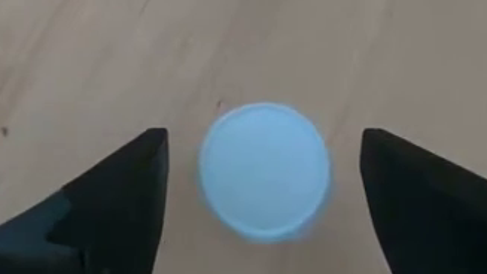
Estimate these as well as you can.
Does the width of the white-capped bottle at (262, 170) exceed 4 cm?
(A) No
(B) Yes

(A) No

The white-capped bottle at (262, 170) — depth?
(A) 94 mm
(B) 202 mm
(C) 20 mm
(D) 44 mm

(A) 94 mm

